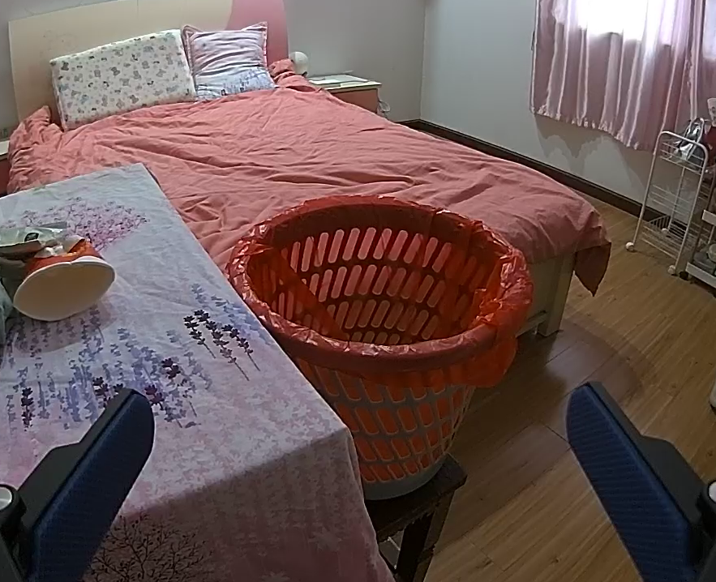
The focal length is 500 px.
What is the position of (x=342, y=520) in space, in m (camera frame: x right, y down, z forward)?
(-0.010, 0.148, 0.298)

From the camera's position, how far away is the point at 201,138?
1638mm

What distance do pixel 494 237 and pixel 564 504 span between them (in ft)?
2.476

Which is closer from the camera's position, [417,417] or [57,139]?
[417,417]

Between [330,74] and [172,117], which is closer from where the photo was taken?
[172,117]

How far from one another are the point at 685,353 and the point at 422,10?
2624 mm

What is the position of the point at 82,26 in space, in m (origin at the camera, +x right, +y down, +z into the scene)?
(-1.264, -1.167, 1.780)

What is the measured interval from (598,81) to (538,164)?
25.33 inches

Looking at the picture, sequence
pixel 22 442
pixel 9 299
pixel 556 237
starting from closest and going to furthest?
pixel 22 442 → pixel 9 299 → pixel 556 237

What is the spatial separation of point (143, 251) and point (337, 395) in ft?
0.755

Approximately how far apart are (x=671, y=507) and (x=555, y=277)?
52.30 inches

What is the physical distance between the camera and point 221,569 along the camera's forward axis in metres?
0.262

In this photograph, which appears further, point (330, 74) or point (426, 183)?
point (330, 74)

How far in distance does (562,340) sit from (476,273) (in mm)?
1044

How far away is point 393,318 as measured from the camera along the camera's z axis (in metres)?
0.610

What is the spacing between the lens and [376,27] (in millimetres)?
2753

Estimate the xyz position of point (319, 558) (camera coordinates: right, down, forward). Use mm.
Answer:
(-26, 179, 299)

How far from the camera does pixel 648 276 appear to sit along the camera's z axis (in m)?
1.728

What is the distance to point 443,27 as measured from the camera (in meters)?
2.829

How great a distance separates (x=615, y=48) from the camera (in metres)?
1.940

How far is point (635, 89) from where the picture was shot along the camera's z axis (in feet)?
6.321

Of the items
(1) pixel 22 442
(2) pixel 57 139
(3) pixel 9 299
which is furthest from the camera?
(2) pixel 57 139

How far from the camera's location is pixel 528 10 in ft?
7.588
